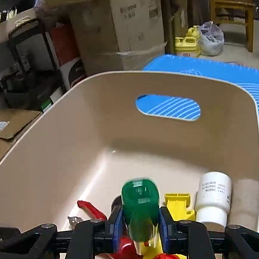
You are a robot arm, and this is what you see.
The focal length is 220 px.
extra camera distance the bin at pixel x=258, y=130 compared to the surface at x=170, y=225 (mm) = 57
camera range to the surface at x=45, y=56 (mm) = 979
depth reading for the surface at x=66, y=4 (mm) = 747
depth diff the surface at x=44, y=11 - the surface at x=84, y=165 (mm) = 562
distant one of the surface at x=93, y=70, the surface at x=149, y=171 = surface at x=93, y=70
